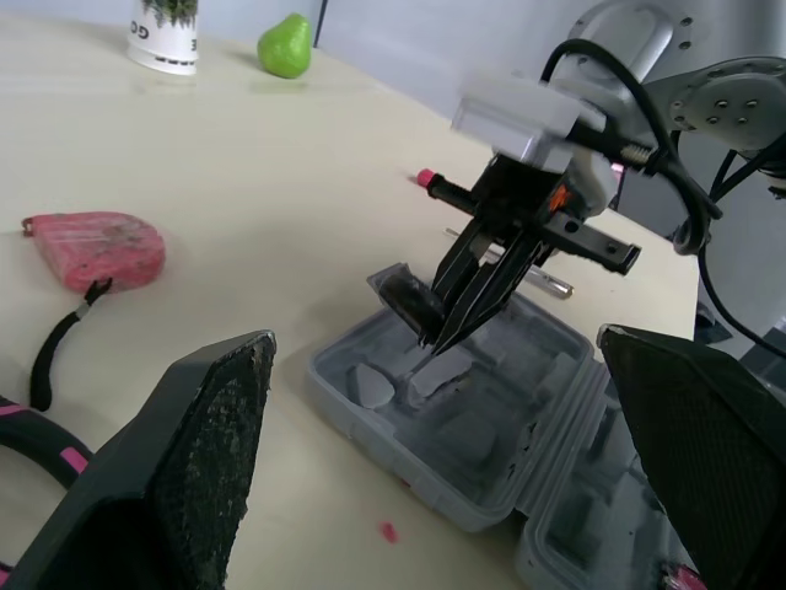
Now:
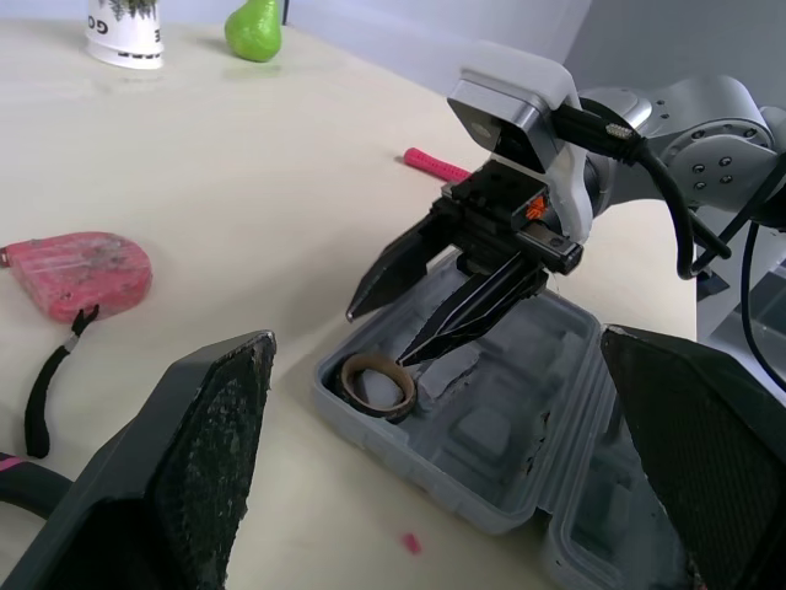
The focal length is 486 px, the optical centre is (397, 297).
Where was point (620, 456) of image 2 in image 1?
[601, 473]
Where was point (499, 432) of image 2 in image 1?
[484, 436]
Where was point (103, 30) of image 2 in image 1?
[144, 35]
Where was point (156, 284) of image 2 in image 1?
[168, 266]
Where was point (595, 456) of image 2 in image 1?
[575, 470]
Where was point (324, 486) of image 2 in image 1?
[309, 468]
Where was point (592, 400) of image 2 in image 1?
[579, 417]
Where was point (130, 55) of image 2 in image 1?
[166, 61]
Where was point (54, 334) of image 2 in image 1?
[67, 301]
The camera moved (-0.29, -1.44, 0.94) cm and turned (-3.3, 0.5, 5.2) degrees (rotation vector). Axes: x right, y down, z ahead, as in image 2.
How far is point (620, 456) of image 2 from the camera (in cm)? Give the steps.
Same point in image 1: (601, 473)
Lens distortion: small
Corrected for the turn = (601, 473) rotated by (3.3, -0.5, -5.2) degrees = (606, 423)
Shift in y = 423 − 456 = -33 px
Pixels from centre = 423 − 297 = 126 px
Depth = (focal length × move down − pixels from centre × move ahead) / shift = (486 × (-1.44) − 126 × 0.94) / (-33) = (-699.84 − 118.44) / (-33) = -818.28 / (-33) = 24.8 cm
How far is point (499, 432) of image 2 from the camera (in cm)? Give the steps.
Same point in image 1: (484, 436)
Lens distortion: small
Corrected for the turn = (484, 436) rotated by (3.3, -0.5, -5.2) degrees = (489, 398)
Shift in y = 398 − 432 = -34 px
Pixels from centre = 398 − 297 = 101 px
Depth = (focal length × move down − pixels from centre × move ahead) / shift = (486 × (-1.44) − 101 × 0.94) / (-34) = (-699.84 − 94.94) / (-34) = -794.78 / (-34) = 23.4 cm
